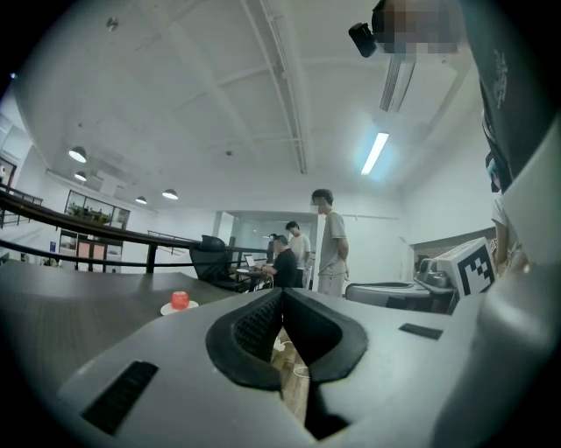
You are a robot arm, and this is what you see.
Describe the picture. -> A fisheye view past a gripper's black jaws shows a bright white room with a table in front and several people in the background.
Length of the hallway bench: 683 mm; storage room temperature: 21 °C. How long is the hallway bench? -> 683 mm.
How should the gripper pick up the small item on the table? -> Close the jaws gently around its sides and lift it straight up.
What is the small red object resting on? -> A small white plate.
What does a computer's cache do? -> It keeps frequently used data close at hand so it can be accessed faster.
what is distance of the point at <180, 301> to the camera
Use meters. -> 0.4 meters
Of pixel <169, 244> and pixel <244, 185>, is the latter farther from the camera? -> yes
